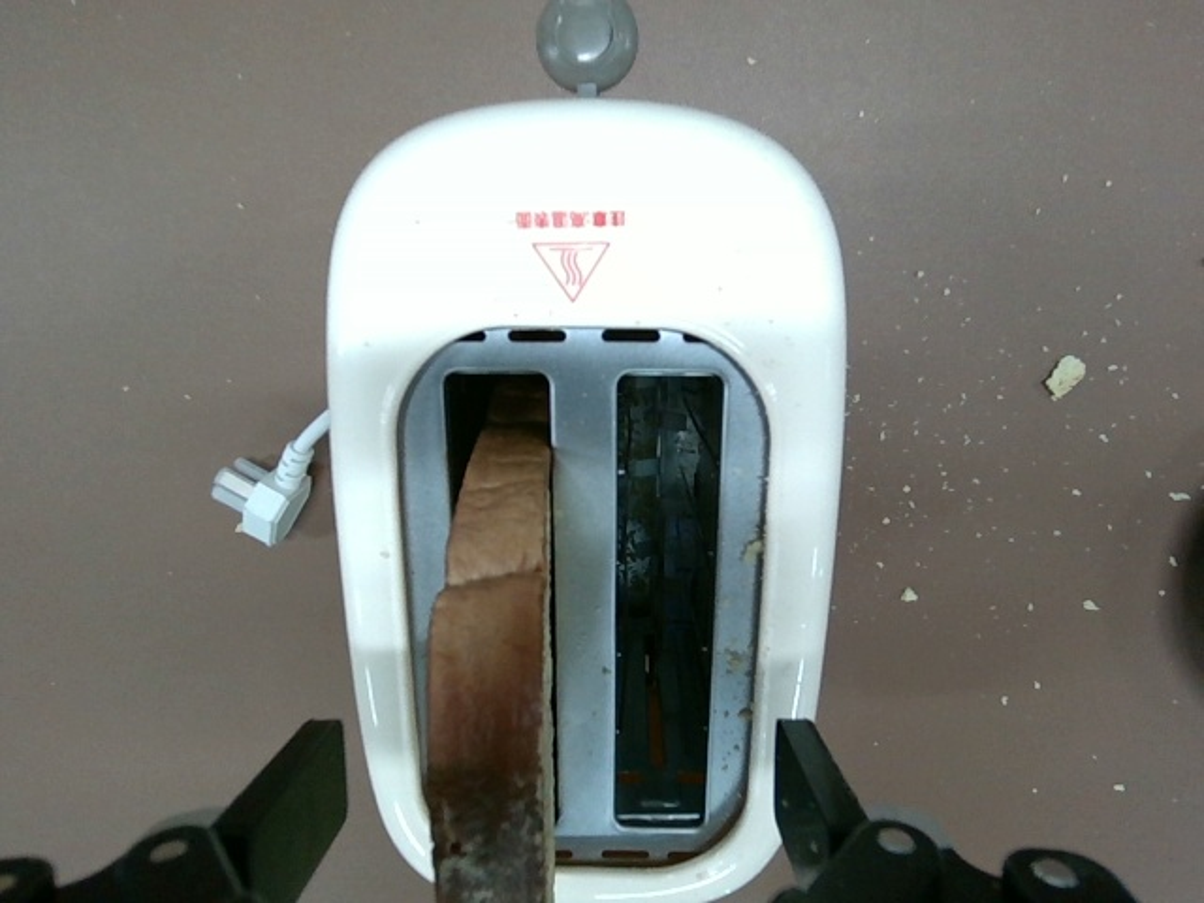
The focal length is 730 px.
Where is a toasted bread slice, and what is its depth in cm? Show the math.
Position in the image: (495, 678)
Edges: (427, 642), (549, 642)
Size in the image = 549 - 427 = 122 px
Physical size ≈ 2.1 cm
Distance from the camera = focal length * physical size / size in the image = 730 * 2.1 / 122 = 12.6 cm
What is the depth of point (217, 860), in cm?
10.2
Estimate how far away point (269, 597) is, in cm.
36.4
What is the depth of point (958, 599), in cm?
35.7
